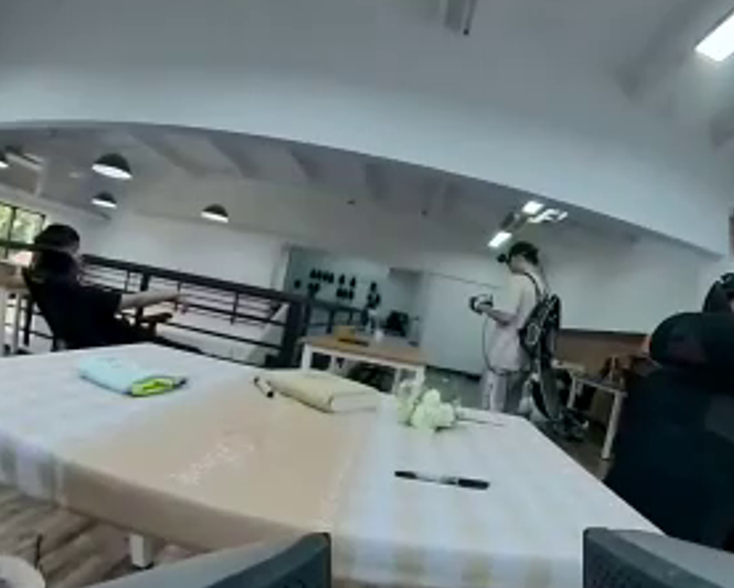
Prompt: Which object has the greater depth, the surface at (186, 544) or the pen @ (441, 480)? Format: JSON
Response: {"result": "pen @ (441, 480)"}

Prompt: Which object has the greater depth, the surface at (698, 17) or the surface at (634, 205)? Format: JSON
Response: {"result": "surface at (634, 205)"}

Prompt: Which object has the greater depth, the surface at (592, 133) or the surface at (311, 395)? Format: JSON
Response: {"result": "surface at (592, 133)"}

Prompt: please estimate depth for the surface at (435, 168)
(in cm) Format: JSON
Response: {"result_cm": 302}

